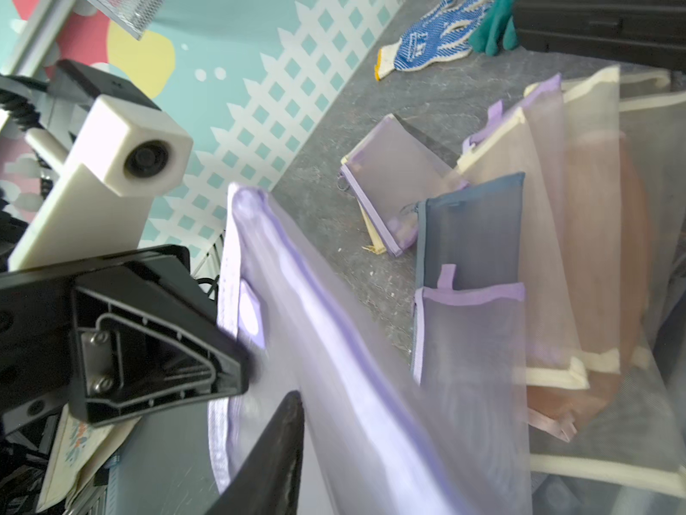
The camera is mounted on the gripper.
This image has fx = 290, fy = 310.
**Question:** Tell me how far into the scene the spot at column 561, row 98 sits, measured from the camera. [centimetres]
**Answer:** around 24.5 cm

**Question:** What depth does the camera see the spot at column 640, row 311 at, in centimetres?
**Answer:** around 18.8 cm

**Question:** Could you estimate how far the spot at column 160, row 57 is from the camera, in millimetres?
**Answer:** around 532 mm

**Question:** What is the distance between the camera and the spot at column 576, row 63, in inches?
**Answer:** around 12.5 in

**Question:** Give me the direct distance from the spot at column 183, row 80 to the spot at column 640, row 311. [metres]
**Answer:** around 0.730 m

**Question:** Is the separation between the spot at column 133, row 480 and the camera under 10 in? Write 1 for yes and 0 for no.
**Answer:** 0

